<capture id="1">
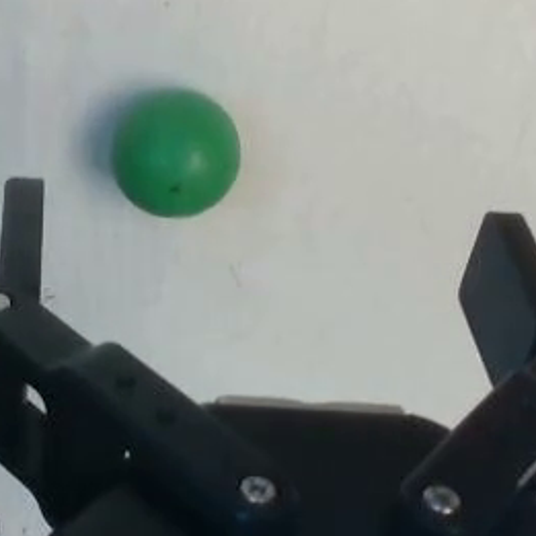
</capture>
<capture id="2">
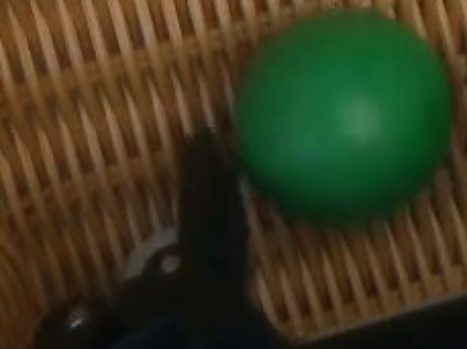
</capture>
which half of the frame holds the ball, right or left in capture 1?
Left.
